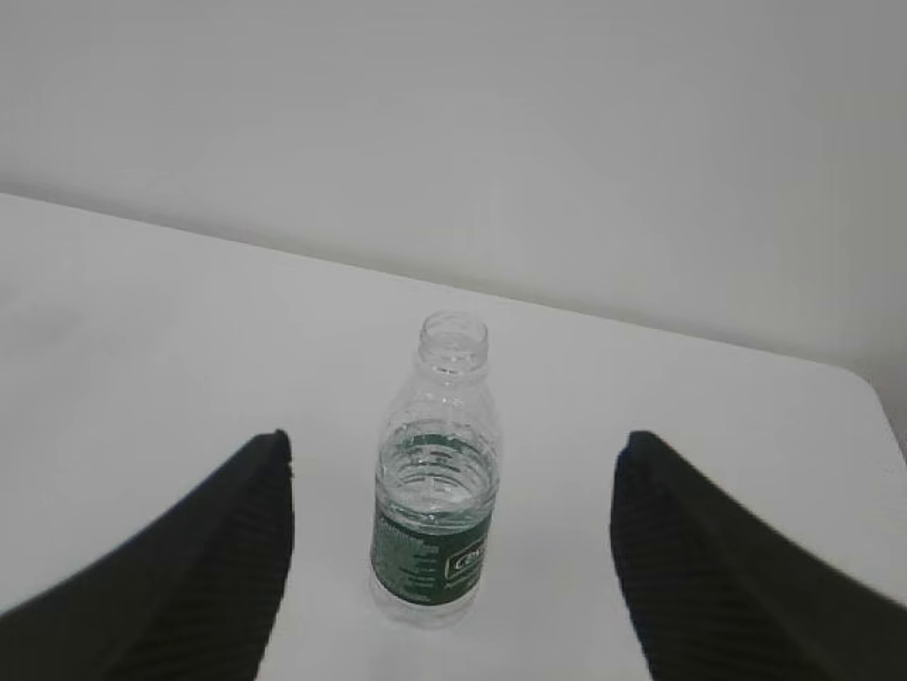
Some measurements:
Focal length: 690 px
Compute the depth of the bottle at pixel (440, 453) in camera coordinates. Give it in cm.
31.3 centimetres

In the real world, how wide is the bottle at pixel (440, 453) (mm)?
57 millimetres

